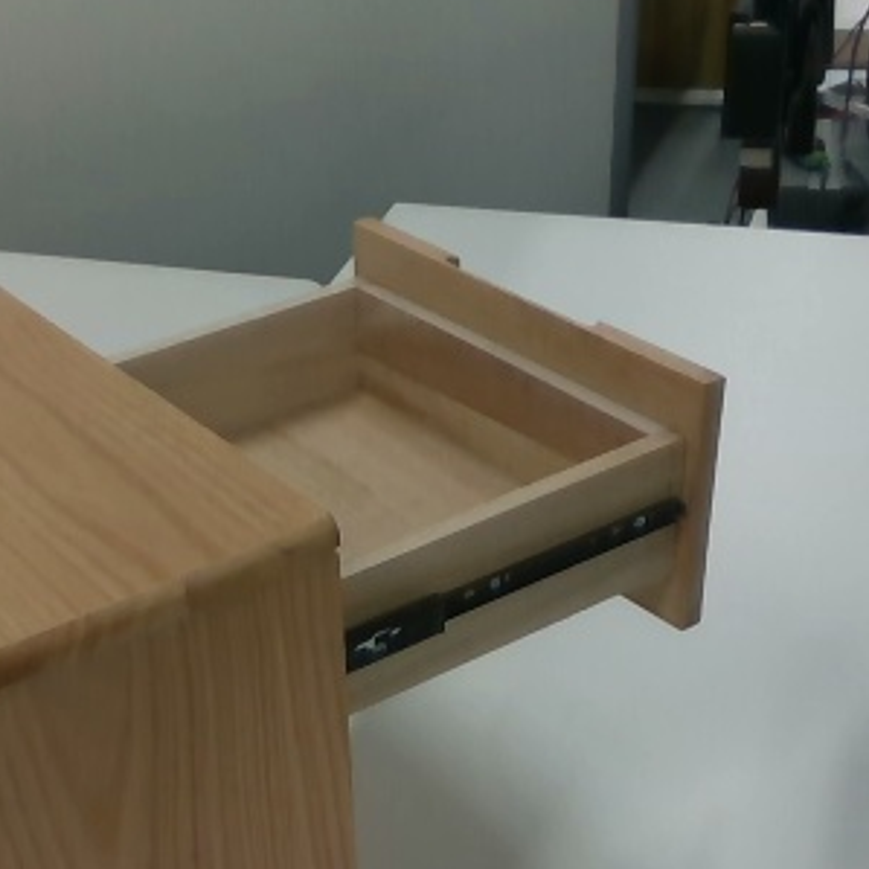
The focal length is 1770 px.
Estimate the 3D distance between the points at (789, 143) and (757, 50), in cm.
14.2
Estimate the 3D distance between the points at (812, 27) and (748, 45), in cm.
5.5
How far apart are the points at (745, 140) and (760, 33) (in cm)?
5.5
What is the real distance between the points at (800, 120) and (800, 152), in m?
0.019
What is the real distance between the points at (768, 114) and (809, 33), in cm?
6.0
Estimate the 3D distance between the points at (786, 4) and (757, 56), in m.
0.038
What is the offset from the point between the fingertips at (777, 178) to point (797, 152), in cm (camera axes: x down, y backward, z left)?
-2.4, -3.0, -2.0
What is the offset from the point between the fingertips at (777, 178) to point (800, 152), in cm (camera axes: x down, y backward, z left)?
-2.4, -2.9, -2.2
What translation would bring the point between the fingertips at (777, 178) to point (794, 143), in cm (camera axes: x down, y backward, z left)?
-2.9, -2.8, -1.8
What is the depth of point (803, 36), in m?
0.956
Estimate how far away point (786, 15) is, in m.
0.939
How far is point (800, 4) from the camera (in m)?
0.956
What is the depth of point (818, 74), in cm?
102.2
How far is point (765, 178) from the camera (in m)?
0.972
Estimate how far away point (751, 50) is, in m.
0.926
